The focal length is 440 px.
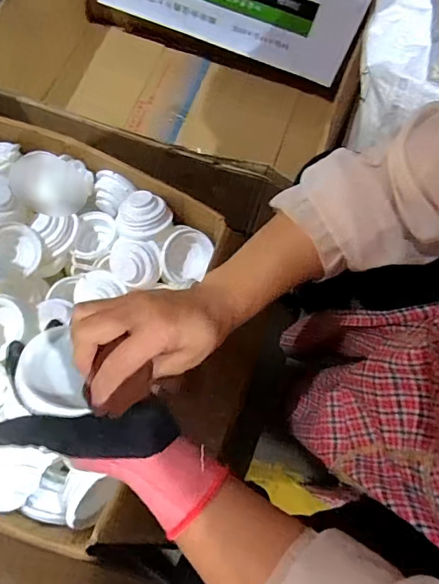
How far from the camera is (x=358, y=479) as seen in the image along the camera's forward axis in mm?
482

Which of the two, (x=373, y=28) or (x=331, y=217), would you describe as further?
(x=373, y=28)

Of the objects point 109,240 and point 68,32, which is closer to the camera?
point 109,240

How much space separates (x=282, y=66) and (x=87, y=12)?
19.22 inches

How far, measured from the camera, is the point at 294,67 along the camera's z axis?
975 millimetres

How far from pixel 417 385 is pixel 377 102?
1.357ft

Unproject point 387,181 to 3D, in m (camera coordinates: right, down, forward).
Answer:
(0.139, -0.096, 0.374)

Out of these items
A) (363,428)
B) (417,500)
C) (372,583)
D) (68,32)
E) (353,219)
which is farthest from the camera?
(68,32)

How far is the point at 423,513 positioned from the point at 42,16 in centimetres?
121.0

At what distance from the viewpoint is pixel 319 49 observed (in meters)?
0.938

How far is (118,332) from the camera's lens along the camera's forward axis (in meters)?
0.317

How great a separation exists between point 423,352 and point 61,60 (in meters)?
1.147

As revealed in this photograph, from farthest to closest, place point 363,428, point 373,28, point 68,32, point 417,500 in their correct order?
1. point 68,32
2. point 373,28
3. point 363,428
4. point 417,500

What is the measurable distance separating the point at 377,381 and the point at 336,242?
0.168 meters

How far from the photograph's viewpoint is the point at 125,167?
60.9 centimetres

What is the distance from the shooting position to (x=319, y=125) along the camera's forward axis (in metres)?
1.139

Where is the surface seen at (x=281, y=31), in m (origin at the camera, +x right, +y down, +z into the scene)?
(0.131, -0.575, 0.920)

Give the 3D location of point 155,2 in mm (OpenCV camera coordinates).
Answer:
(-150, -667, 936)

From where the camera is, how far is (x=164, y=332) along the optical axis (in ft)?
1.027

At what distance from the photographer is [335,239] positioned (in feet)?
1.252

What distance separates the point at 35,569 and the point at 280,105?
106.7 cm

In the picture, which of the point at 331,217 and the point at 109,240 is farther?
the point at 109,240

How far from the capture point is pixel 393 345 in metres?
0.456
